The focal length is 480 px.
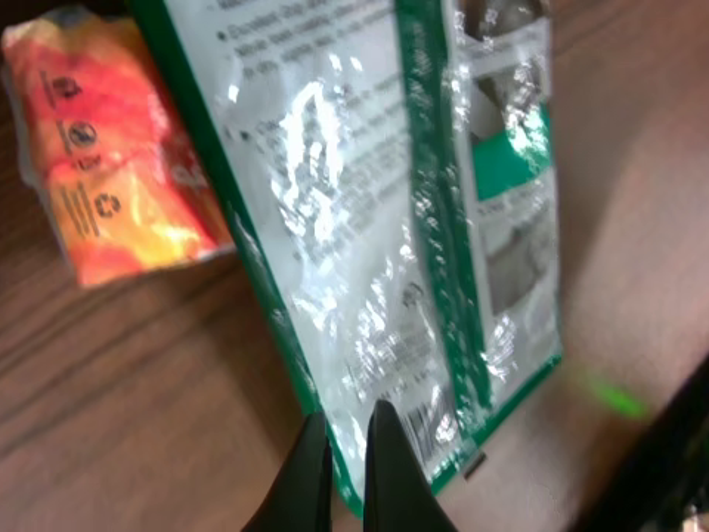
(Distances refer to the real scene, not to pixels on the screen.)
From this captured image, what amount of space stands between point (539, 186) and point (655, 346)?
0.231 m

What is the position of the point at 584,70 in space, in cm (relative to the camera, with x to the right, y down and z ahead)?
(9.8, -8.4, 20.7)

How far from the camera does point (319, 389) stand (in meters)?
0.146

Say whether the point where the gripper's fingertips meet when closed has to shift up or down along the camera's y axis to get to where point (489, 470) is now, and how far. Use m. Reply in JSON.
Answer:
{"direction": "down", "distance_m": 0.076}

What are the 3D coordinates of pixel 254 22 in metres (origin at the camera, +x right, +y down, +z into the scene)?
(-0.019, -0.047, 0.091)

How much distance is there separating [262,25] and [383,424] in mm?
78

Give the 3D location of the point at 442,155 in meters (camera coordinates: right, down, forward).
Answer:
(0.026, -0.032, 0.142)

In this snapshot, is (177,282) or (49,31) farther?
(177,282)

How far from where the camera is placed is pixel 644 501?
1.158ft

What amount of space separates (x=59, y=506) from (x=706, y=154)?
36.3 centimetres

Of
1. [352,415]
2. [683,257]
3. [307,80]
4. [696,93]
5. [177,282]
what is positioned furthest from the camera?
[683,257]

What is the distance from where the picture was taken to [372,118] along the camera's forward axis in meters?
0.119

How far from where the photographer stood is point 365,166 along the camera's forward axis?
123 millimetres

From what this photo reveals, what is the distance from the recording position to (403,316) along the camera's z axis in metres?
0.159

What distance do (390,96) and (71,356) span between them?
0.353 feet

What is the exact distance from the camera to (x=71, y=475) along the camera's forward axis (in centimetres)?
13.3

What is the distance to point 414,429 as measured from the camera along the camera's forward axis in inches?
7.04

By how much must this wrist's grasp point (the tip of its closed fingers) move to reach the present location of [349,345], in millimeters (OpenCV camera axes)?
(3, -10, 51)

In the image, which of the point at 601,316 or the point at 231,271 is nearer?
the point at 231,271

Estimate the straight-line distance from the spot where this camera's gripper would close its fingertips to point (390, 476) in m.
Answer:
0.030

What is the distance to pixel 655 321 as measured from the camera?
1.051 ft

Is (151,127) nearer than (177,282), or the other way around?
(151,127)

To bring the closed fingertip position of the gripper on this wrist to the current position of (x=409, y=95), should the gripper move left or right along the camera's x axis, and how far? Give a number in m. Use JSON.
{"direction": "right", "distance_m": 0.018}

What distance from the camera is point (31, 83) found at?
0.269 feet

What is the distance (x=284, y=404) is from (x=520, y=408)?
14.7 cm

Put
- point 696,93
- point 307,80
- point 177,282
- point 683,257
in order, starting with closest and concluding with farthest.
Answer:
point 307,80, point 177,282, point 696,93, point 683,257

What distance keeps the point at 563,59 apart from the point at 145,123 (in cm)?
17.4
